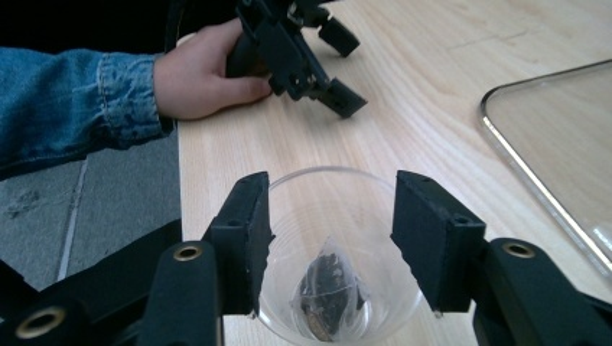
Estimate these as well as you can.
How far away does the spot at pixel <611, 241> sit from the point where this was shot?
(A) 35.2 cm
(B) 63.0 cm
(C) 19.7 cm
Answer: (C)
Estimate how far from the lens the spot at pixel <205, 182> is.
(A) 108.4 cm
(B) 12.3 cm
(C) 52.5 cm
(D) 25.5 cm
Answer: (D)
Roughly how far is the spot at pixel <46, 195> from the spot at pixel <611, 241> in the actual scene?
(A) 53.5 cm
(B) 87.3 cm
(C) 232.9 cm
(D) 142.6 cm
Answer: (D)
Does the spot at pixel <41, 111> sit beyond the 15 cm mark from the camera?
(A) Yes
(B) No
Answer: (A)
